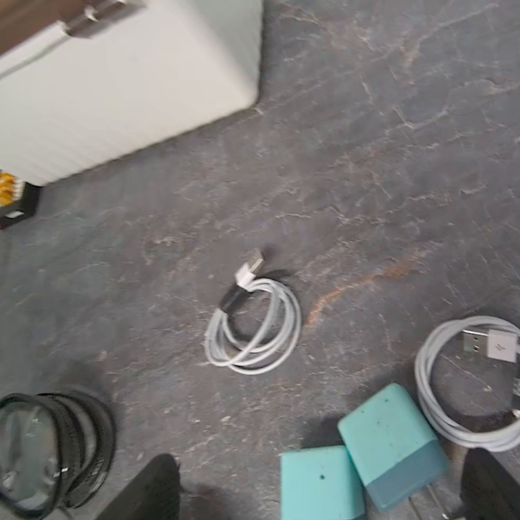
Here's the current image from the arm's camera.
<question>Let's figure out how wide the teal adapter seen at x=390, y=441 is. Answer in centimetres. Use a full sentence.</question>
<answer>The span of the teal adapter seen at x=390, y=441 from edge to edge is 4.3 cm.</answer>
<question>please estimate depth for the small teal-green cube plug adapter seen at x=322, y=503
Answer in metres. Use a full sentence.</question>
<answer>The distance from the camera to the small teal-green cube plug adapter seen at x=322, y=503 is 0.200 m.</answer>
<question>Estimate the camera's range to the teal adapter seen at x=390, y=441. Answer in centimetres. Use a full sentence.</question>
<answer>Relative to the camera, the teal adapter seen at x=390, y=441 sits at a depth of 19.5 cm.</answer>
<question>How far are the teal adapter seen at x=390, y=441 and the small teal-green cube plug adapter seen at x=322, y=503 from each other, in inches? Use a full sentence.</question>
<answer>In the real scene, the teal adapter seen at x=390, y=441 and the small teal-green cube plug adapter seen at x=322, y=503 are separated by 1.9 in, point to point.</answer>
